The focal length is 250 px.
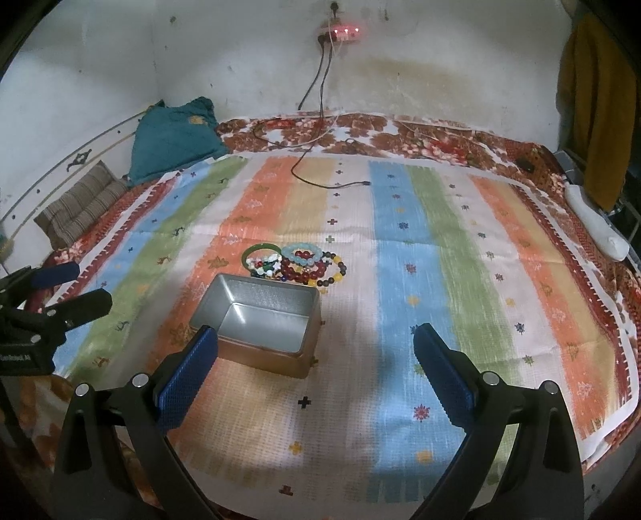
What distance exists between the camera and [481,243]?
1.407 feet

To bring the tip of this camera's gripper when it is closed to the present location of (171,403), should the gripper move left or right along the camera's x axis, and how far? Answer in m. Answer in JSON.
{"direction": "left", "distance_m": 0.051}

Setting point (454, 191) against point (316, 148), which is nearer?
point (454, 191)

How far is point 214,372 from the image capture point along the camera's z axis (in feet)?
0.884

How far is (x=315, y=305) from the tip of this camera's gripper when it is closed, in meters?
0.141

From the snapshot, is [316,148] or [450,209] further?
[316,148]

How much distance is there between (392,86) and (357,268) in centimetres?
87.6

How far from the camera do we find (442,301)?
34.0 cm

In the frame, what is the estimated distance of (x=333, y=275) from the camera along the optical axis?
15.16 inches

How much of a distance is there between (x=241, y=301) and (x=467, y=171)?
782mm

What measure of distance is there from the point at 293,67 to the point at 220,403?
114.1cm

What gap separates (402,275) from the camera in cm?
38.0

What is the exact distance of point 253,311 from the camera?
0.333 metres

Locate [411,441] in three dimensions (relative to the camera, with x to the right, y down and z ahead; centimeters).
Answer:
(9.9, 19.5, 20.1)

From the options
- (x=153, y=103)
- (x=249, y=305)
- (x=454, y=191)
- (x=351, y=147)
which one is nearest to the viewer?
(x=249, y=305)

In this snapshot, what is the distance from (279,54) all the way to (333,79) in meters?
0.267

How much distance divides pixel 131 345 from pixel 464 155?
42.28 inches

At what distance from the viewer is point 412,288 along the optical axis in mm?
361

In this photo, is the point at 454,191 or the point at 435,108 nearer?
the point at 454,191

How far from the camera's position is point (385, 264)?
0.395 m

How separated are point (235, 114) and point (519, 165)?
1289mm

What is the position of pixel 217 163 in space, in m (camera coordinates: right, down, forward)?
(-0.333, -0.319, 0.707)

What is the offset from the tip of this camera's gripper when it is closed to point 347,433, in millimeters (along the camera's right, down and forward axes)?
(29, 146, 85)

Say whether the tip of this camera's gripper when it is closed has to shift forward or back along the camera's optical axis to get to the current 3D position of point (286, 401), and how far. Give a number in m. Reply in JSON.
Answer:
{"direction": "forward", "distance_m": 0.117}

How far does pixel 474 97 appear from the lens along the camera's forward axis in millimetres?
724

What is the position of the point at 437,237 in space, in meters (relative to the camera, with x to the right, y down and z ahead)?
(0.229, -0.049, 0.439)

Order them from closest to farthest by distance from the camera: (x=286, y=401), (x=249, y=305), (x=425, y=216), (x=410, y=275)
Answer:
1. (x=286, y=401)
2. (x=249, y=305)
3. (x=410, y=275)
4. (x=425, y=216)
